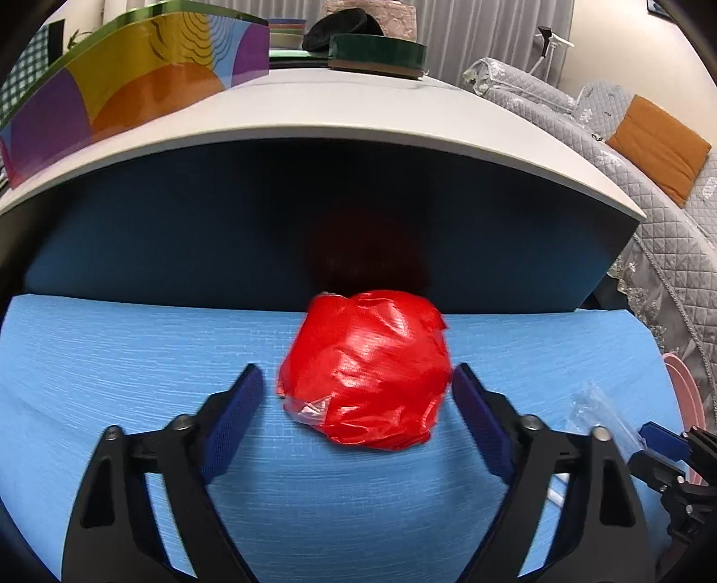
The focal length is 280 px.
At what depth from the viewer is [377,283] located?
136mm

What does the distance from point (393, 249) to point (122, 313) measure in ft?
0.567

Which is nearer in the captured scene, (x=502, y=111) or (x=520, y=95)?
(x=502, y=111)

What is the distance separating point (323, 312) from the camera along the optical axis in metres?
0.119

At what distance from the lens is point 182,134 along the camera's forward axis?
74 millimetres

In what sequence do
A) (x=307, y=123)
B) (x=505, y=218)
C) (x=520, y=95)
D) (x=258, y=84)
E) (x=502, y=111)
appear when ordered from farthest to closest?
(x=520, y=95) > (x=502, y=111) > (x=258, y=84) > (x=505, y=218) > (x=307, y=123)

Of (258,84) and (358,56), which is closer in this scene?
(258,84)

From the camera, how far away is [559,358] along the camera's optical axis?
144mm

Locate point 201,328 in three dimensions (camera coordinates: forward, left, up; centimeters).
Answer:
(13.4, 8.7, -2.0)

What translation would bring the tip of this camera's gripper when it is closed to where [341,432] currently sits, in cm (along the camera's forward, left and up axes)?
(-3.6, 0.6, -1.8)

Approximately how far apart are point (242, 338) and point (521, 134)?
0.207 meters

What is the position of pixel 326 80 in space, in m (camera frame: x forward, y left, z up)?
(0.182, 0.027, 0.179)

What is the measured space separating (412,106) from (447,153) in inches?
2.40

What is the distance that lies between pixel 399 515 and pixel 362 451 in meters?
0.035

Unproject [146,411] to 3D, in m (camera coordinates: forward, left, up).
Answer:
(0.099, 0.107, -0.060)

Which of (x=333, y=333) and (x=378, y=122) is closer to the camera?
(x=378, y=122)

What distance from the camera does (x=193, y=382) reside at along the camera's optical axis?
0.114 metres

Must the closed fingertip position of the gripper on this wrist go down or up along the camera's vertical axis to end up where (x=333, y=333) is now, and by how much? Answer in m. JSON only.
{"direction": "up", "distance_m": 0.018}

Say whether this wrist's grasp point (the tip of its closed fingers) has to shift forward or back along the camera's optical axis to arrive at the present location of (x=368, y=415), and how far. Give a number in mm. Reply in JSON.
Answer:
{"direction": "back", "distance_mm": 33}

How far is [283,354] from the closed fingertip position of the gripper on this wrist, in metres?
0.037

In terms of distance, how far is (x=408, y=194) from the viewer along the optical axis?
3.93 inches

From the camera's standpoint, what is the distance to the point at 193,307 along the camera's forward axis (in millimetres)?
141

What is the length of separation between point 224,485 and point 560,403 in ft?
0.600

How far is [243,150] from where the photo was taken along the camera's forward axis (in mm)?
82

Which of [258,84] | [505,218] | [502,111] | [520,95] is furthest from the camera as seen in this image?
[520,95]

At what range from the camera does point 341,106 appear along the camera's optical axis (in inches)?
4.02

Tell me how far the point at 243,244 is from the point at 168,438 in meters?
0.084
